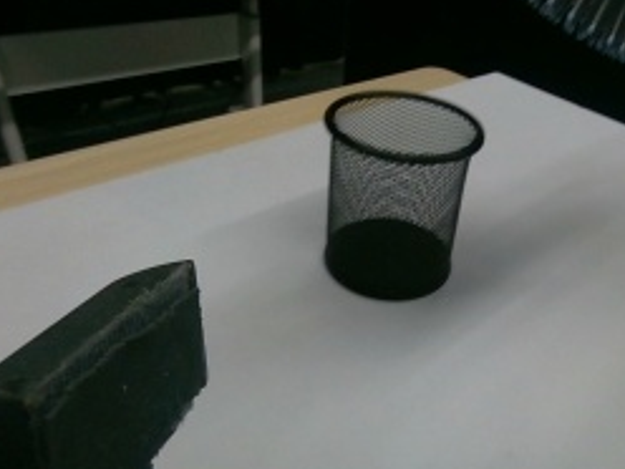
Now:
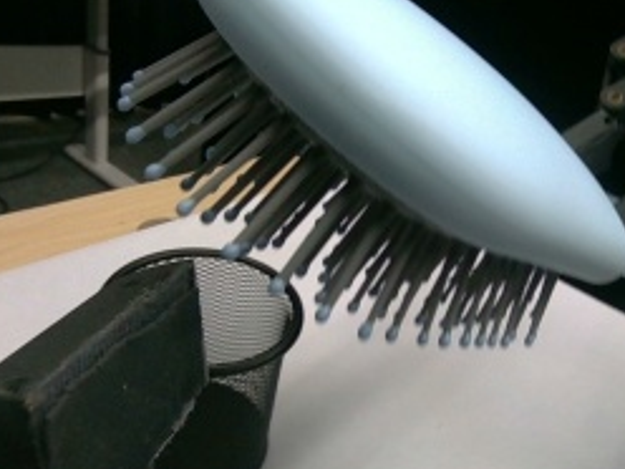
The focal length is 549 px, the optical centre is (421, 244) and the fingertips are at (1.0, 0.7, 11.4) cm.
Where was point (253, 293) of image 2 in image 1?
[436, 118]
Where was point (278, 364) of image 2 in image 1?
[464, 166]
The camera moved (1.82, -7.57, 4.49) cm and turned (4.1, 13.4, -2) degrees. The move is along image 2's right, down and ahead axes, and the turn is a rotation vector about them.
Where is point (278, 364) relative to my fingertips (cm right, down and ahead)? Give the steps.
Same point in image 1: (464, 166)
Lens distortion: small
Corrected for the turn = (464, 166) rotated by (-4.1, -13.4, 2) degrees = (337, 205)
Disparity in y = 205 - 364 = -159 px
Pixels from centre = 205 - 244 = -39 px
Depth = (focal length * move down - pixels from centre * move ahead) / disparity = (549 * (-7.57) - (-39) * 4.49) / (-159) = (-4155.93 - (-175.11)) / (-159) = -3980.82 / (-159) = 25.0 cm
Right of the camera = (x - centre x) * depth / focal length = (278 - 421) * 25.0 / 549 = -6.5 cm
Down from the camera = (y - centre y) * depth / focal length = (364 - 244) * 25.0 / 549 = 5.5 cm
Offset = (right, down, depth) - fingertips = (-6.5, 5.5, 25.0) - (1.0, 0.7, 11.4) = (-7.5, 4.8, 13.6) cm
Would closing now pinch that exact spot? no
